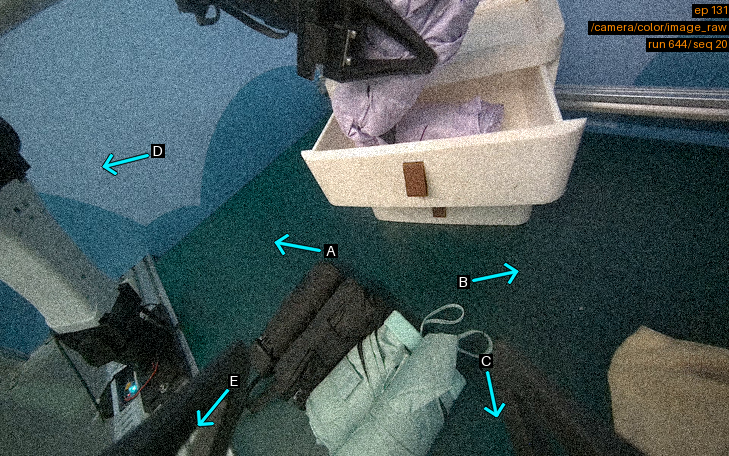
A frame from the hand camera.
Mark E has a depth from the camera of 2.8 in.
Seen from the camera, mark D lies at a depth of 22.8 in.
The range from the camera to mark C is 11.0 in.
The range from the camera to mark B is 14.5 in.
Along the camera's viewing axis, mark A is 22.9 in out.
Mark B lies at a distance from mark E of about 15.7 in.
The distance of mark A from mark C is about 19.0 in.
